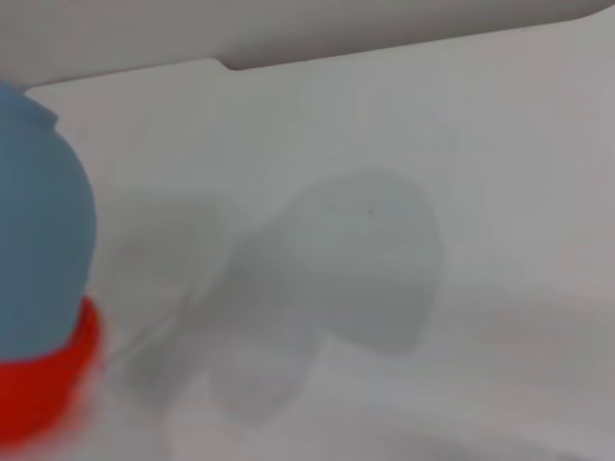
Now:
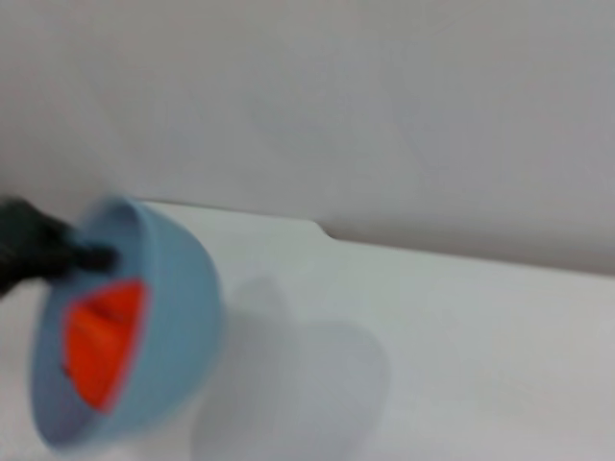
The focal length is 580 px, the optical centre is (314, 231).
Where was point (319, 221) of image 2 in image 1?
[218, 56]
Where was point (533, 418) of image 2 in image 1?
[435, 182]
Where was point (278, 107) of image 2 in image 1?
out of view
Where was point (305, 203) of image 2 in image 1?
[198, 42]
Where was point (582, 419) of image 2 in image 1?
[478, 170]
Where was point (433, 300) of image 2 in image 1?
[337, 104]
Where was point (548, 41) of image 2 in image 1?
out of view
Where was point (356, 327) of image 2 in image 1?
[271, 151]
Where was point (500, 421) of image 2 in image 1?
[407, 194]
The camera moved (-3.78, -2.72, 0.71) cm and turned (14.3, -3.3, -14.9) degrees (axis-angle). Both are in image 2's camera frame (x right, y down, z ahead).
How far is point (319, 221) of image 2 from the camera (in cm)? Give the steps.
Same point in image 1: (218, 56)
Lens distortion: small
With the camera's turn undone = (218, 56) rotated by (-14.3, 3.3, 14.9) degrees = (283, 191)
Shift in x = 283 - 319 = -36 px
Pixels from centre = 283 - 314 = -31 px
Depth = (focal length × move right - pixels from centre × move ahead) / shift = (580 × (-3.78) - (-31) × 0.71) / (-36) = (-2192.4 - (-22.01)) / (-36) = -2170.39 / (-36) = 60.3 cm
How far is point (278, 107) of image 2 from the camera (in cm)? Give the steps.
Same point in image 1: out of view, so can't triangulate
Depth by eye ≈ 53.2 cm
